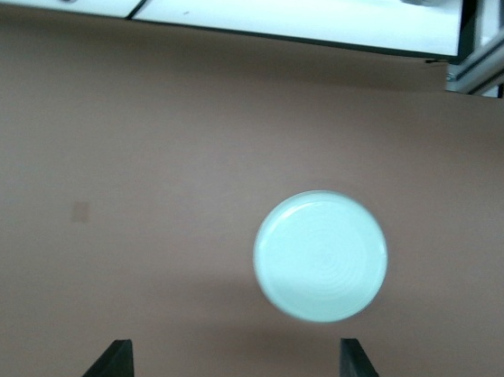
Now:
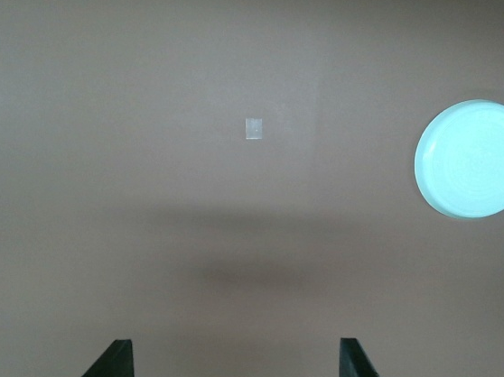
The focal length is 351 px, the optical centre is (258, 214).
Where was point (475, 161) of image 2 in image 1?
[317, 257]
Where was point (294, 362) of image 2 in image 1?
out of view
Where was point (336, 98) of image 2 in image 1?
[167, 184]
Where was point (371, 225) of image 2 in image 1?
[206, 326]
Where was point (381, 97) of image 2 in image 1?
[215, 184]
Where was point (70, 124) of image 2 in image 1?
out of view
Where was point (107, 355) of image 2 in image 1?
on the gripper
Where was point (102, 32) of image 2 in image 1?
out of view
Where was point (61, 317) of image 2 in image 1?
out of view
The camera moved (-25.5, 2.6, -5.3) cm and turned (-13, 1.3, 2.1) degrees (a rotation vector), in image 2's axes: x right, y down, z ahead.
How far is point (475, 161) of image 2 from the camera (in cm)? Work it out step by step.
Match in image 1: (317, 257)
Lens distortion: small
Corrected for the turn = (317, 257) rotated by (13, -1.3, -2.1) degrees = (309, 175)
Shift in x = 309 − 475 = -166 px
Pixels from centre = 309 − 258 = 51 px
Depth = (focal length × move right − pixels from centre × move ahead) / shift = (351 × (-25.5) − 51 × (-5.3)) / (-166) = (-8950.5 − (-270.3)) / (-166) = -8680.2 / (-166) = 52.3 cm
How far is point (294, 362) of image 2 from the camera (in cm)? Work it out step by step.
Match in image 1: out of view, so can't triangulate
Depth by eye ≈ 58.4 cm
